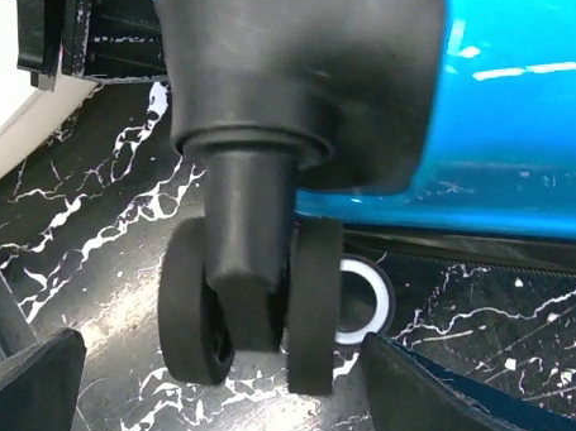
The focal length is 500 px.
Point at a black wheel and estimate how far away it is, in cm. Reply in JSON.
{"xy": [193, 334], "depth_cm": 13.7}
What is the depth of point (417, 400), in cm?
10.6
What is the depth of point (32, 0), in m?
0.182
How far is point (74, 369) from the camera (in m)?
0.142
